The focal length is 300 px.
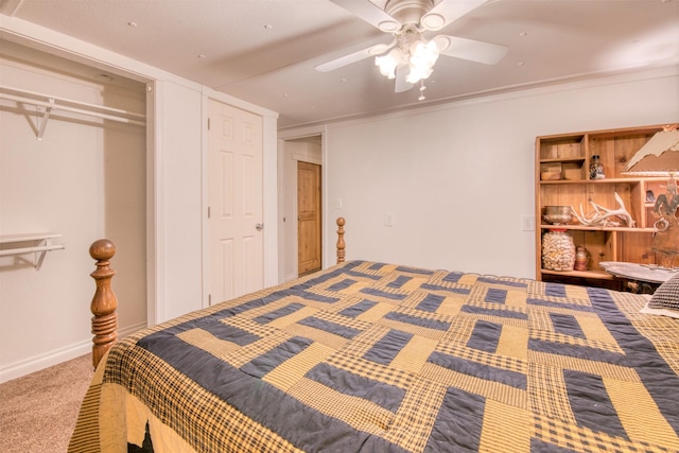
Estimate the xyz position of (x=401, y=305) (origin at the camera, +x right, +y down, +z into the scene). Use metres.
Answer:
(0.29, 0.37, 1.41)

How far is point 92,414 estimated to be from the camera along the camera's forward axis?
1.04 m

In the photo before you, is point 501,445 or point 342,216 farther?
point 342,216

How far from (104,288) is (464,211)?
2.94 metres

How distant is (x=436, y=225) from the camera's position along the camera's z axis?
3223 millimetres

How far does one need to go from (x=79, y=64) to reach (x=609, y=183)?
4.23 meters

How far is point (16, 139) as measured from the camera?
2.13 meters

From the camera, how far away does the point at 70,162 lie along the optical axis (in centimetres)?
240

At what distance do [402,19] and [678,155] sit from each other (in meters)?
2.05

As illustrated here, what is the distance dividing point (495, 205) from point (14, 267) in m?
3.99

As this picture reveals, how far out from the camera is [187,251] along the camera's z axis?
2664 millimetres

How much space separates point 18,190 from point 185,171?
1085mm

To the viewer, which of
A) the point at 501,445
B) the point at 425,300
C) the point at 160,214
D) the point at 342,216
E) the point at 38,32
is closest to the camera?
the point at 501,445

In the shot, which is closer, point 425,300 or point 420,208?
point 425,300

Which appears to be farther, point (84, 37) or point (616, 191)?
point (616, 191)

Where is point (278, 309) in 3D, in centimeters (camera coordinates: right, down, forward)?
(-27, 37, 133)

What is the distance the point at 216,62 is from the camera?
228cm

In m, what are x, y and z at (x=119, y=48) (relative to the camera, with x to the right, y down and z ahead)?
(-1.53, -1.24, 2.08)

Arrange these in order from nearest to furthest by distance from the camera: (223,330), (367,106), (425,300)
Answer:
(223,330) → (425,300) → (367,106)

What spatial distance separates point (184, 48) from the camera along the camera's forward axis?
2080 millimetres

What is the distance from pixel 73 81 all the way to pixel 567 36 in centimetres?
361

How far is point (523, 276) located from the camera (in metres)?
2.82

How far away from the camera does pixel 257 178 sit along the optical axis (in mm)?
3367
